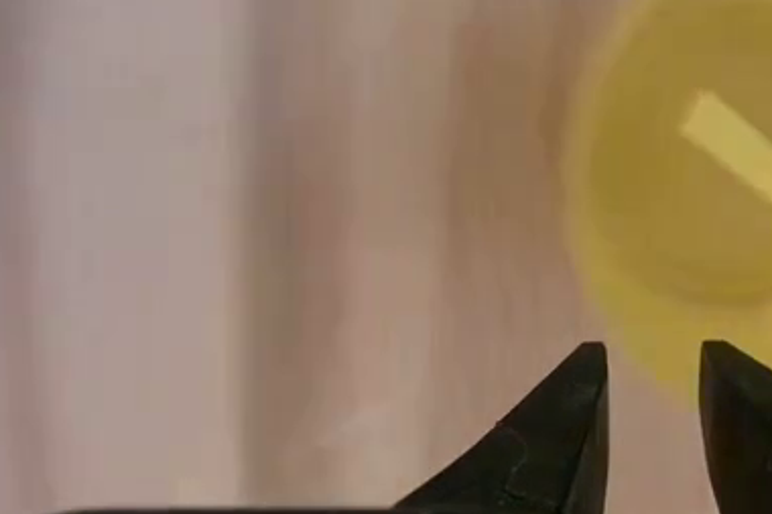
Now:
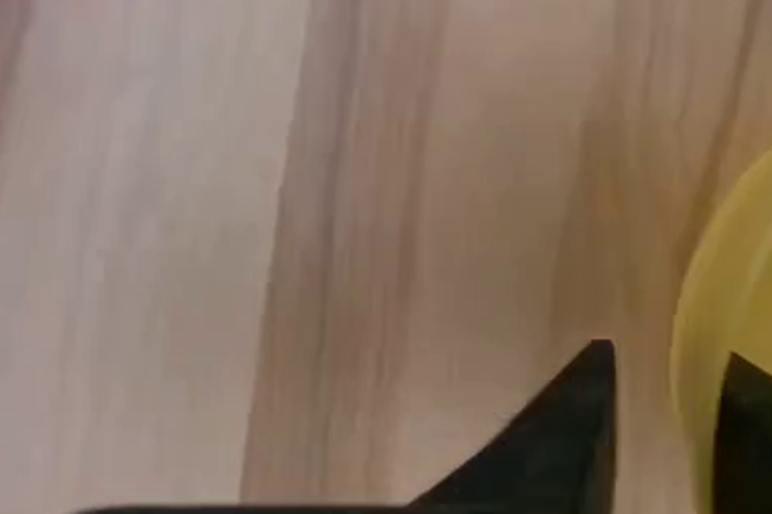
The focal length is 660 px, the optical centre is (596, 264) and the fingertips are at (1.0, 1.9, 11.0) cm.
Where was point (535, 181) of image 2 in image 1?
[428, 76]
